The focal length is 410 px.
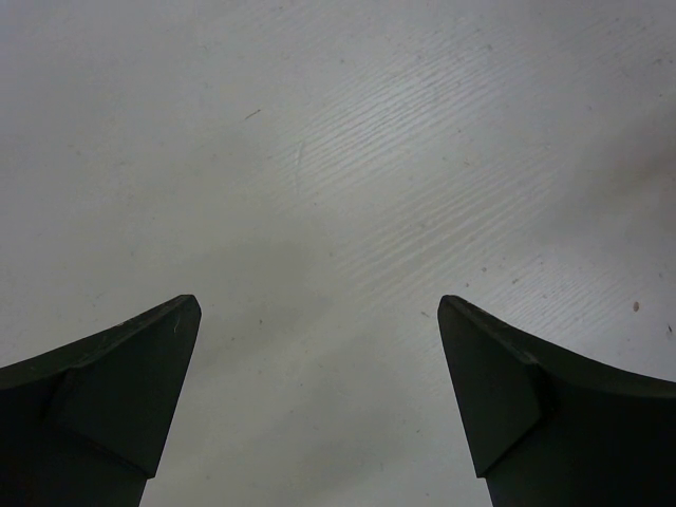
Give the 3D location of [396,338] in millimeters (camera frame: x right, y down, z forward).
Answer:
(38, 45, 235)

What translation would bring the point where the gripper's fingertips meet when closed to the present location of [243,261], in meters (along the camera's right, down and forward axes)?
(-0.043, -0.015, 0.077)

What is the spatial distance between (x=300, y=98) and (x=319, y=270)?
0.313 feet

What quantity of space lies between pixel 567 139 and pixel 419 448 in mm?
200

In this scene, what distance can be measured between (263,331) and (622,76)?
25.7 cm

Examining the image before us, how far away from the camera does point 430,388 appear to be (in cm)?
23.8

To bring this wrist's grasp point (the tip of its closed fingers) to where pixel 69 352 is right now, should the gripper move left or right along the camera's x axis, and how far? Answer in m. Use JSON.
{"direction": "left", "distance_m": 0.054}

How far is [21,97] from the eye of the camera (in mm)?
214

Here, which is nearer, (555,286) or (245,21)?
(245,21)

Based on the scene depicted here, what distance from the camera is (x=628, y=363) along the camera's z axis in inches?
9.76

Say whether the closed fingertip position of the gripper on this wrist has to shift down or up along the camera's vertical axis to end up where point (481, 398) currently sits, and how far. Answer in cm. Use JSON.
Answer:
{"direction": "down", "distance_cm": 2.0}

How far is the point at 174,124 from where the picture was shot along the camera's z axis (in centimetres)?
22.1

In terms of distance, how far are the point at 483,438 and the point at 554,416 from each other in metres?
0.040

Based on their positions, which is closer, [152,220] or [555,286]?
[152,220]

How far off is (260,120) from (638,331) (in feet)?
0.841

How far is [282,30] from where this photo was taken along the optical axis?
0.223m

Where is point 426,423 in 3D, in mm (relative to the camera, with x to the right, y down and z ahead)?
(56, 95, 238)

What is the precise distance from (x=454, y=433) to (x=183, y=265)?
183mm

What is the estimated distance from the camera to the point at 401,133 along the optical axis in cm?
23.1

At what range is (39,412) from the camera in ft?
0.235

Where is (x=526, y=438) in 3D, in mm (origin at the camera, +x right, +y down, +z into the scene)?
(40, 36, 83)

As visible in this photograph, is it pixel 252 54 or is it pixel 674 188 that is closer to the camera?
pixel 252 54

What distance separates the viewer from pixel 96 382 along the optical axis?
0.088 metres

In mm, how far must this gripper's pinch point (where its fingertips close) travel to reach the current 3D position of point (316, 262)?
82

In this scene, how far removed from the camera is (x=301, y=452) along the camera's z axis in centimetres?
23.3
